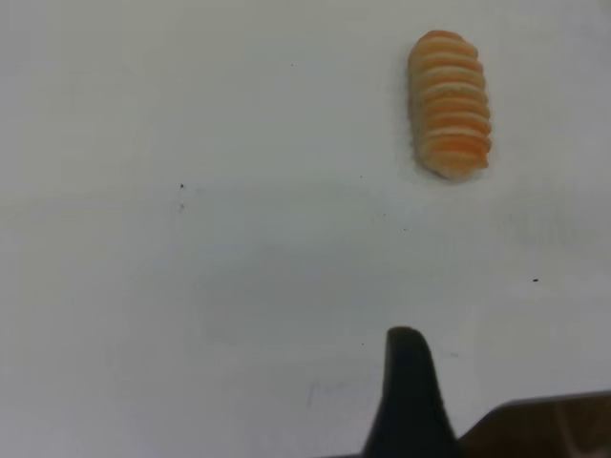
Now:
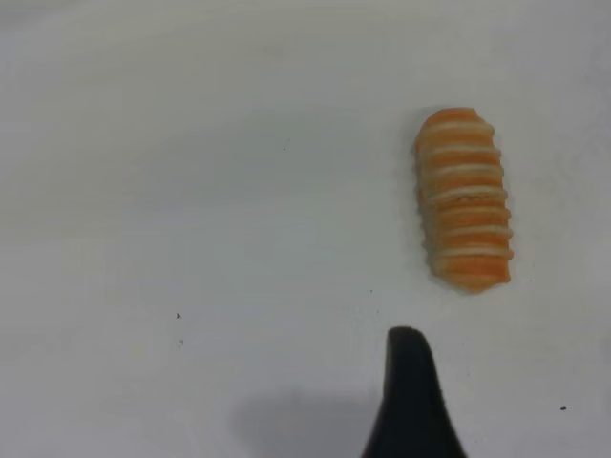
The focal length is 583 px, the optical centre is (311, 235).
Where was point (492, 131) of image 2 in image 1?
[476, 52]
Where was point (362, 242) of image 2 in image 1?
[355, 139]
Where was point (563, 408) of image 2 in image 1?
[535, 280]
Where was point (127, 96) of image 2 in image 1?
[156, 17]
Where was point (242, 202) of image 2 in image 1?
[249, 102]
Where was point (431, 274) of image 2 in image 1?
[417, 166]
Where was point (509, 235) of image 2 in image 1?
[488, 127]
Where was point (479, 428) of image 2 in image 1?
[456, 293]
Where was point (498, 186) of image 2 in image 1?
[480, 88]
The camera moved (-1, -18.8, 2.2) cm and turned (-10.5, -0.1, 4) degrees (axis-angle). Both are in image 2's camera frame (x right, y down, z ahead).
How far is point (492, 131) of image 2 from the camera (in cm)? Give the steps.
Match in image 1: (476, 52)
Lens distortion: small
Corrected for the turn = (476, 52) rotated by (10.5, 0.1, -4) degrees = (472, -87)
Parallax in y = -87 − 131 = -218 px
Pixels from centre = -87 − 235 = -322 px
Depth = (focal length × move down − pixels from centre × move ahead) ÷ parallax = (583 × (-18.8) − (-322) × 2.2) ÷ (-218) = (-10960.4 − (-708.4)) ÷ (-218) = -10252 ÷ (-218) = 47.0 cm
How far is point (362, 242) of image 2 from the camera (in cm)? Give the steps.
Match in image 1: (355, 139)
Lens distortion: small
Corrected for the turn = (355, 139) rotated by (10.5, 0.1, -4) degrees = (347, 21)
Parallax in y = 21 − 242 = -221 px
Pixels from centre = 21 − 235 = -214 px
Depth = (focal length × move down − pixels from centre × move ahead) ÷ parallax = (583 × (-18.8) − (-214) × 2.2) ÷ (-221) = (-10960.4 − (-470.8)) ÷ (-221) = -10489.6 ÷ (-221) = 47.5 cm
